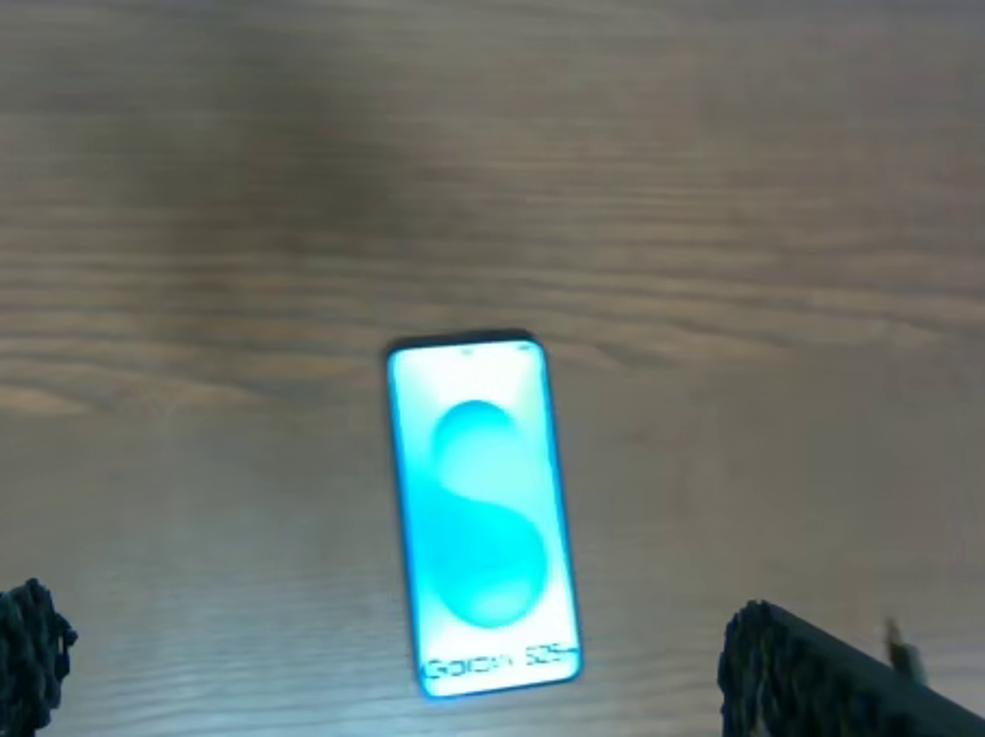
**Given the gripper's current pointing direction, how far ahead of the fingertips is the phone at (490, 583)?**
Around 17.4 centimeters forward.

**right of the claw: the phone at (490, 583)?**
yes

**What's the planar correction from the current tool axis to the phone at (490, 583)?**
Move the gripper 4.4 centimeters right and 14.3 centimeters down.

